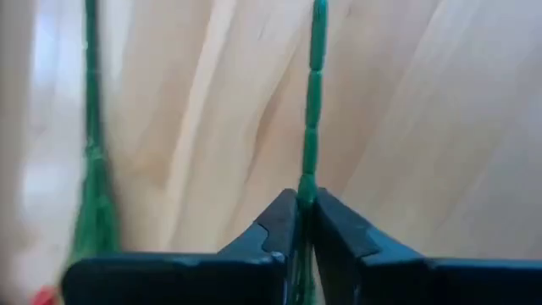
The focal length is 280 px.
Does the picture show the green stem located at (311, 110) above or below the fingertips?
Above.
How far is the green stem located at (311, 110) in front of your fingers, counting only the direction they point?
2.4 centimeters.
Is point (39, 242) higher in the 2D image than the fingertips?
No.
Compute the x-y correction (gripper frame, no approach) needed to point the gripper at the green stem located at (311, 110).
Right by 0.6 centimeters; up by 3.3 centimeters.
